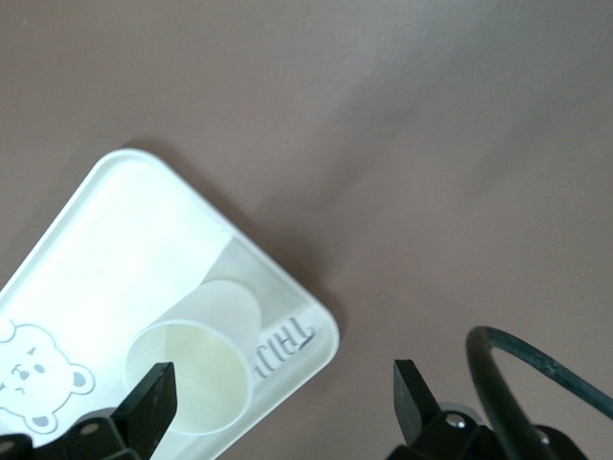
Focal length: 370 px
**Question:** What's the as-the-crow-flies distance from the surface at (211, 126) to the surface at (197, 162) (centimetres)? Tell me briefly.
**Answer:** Approximately 2.7 cm.

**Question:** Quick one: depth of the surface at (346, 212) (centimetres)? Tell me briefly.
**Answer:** Around 26.4 cm.

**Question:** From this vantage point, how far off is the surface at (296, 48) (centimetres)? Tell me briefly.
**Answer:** Somewhere near 23.6 cm.

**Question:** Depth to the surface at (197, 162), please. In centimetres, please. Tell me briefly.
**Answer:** It's about 26.0 cm away.

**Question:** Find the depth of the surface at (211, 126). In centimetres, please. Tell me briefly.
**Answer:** 25.3 cm.

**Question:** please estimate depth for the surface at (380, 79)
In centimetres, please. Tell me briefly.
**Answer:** Around 23.8 cm.

